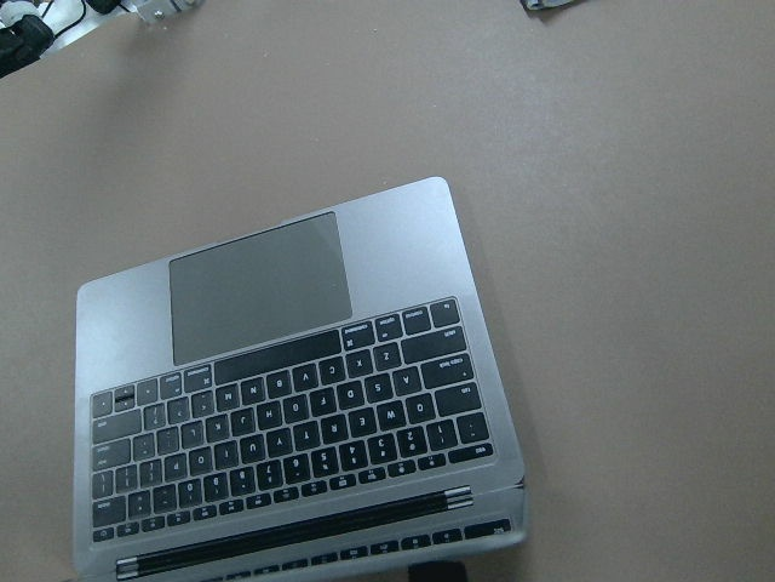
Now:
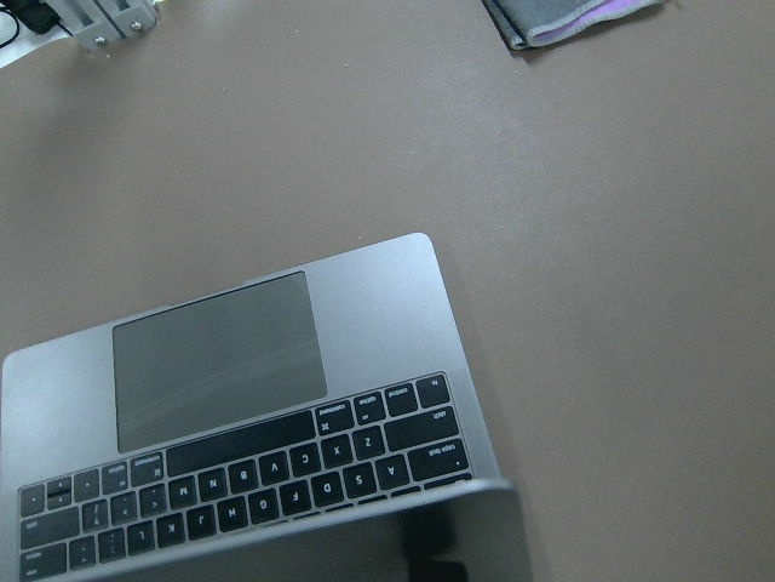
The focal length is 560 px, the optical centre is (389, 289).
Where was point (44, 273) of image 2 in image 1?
[110, 217]
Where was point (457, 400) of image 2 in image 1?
[466, 321]
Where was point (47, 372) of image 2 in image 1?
[114, 299]
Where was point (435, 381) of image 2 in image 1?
[447, 304]
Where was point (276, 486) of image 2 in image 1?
[307, 392]
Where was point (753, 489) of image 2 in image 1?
[733, 399]
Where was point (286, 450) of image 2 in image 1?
[316, 363]
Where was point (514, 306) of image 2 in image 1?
[521, 240]
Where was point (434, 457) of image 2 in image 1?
[443, 369]
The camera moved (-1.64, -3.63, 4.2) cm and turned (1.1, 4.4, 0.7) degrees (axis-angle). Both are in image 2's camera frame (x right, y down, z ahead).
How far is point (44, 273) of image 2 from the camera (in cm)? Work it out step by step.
In image 1: (110, 217)
Lens distortion: small
Corrected for the turn = (110, 217) rotated by (-1.1, -4.4, -0.7) degrees = (54, 229)
Parallax in y = 229 - 273 = -44 px
Pixels from centre = 229 - 289 = -60 px
Depth = (focal length × move down - pixels from centre × move ahead) / parallax = (560 × (-3.63) - (-60) × 4.2) / (-44) = (-2032.8 - (-252)) / (-44) = -1780.8 / (-44) = 40.5 cm
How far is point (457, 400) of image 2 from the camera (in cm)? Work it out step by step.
In image 1: (466, 321)
Lens distortion: small
Corrected for the turn = (466, 321) rotated by (-1.1, -4.4, -0.7) degrees = (423, 331)
Parallax in y = 331 - 400 = -69 px
Pixels from centre = 331 - 289 = 42 px
Depth = (focal length × move down - pixels from centre × move ahead) / parallax = (560 × (-3.63) - 42 × 4.2) / (-69) = (-2032.8 - 176.4) / (-69) = -2209.2 / (-69) = 32.0 cm
